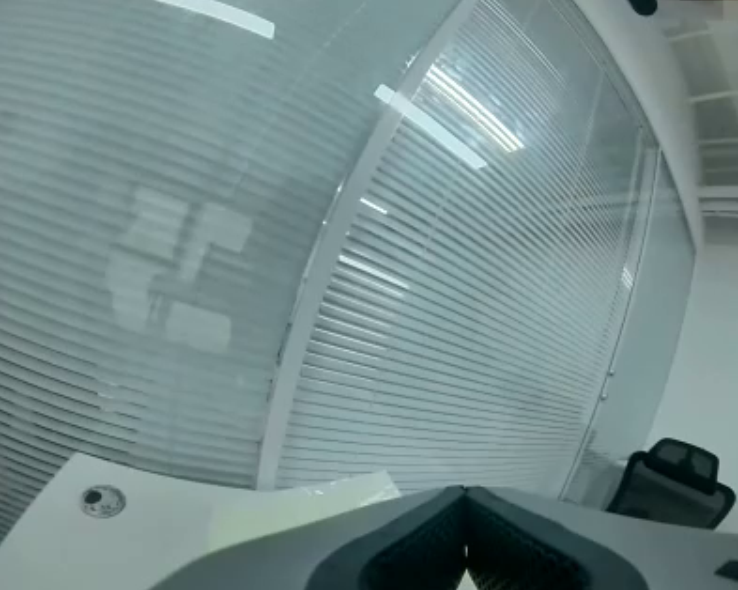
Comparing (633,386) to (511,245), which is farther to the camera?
(633,386)

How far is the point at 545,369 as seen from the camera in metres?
0.659

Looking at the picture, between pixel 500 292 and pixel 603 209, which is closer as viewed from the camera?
pixel 500 292

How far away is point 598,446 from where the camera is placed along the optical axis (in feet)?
2.609

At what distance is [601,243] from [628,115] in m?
0.638

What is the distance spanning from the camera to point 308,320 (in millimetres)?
457

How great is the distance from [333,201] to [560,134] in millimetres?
655

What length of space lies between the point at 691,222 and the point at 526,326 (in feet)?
5.577

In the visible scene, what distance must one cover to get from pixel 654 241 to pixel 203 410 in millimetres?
1610

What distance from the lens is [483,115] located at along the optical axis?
1.831 ft

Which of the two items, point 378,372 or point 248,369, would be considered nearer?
point 248,369

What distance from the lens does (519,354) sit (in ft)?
2.042

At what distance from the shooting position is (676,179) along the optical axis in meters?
0.920

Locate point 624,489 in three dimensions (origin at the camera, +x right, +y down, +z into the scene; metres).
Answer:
(1.040, 0.809, 0.682)

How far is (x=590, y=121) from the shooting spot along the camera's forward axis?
68.2 centimetres

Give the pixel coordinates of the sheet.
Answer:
(308, 500)

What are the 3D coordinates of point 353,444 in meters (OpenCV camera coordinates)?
(-0.040, 0.279, 0.501)

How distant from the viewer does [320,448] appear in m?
0.481
